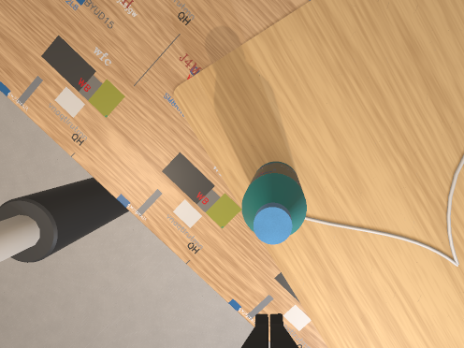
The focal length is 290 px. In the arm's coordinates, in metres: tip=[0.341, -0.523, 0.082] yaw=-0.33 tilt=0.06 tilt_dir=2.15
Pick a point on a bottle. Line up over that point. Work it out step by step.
Bottle: pixel (273, 195)
Where the gripper would land: (274, 226)
Offset right in the picture ≈ -0.002 m
Offset up in the picture ≈ 0.018 m
Picture right, in the arm's axes = (cos(yaw), sin(yaw)) = (cos(-0.33), sin(-0.33)) = (0.946, -0.324)
Picture up, in the arm's axes = (-sin(yaw), cos(yaw)) = (0.324, 0.946)
Move = offset right × picture right + offset up × picture up = -0.002 × (0.946, -0.324) + 0.018 × (0.324, 0.946) = (0.004, 0.018) m
Goal = tip + move = (0.341, -0.523) + (0.004, 0.018) = (0.345, -0.505) m
Length of the move = √(0.004² + 0.018²) = 0.018 m
Lined up to begin with (within 0.02 m)? 0.018 < 0.02, so yes
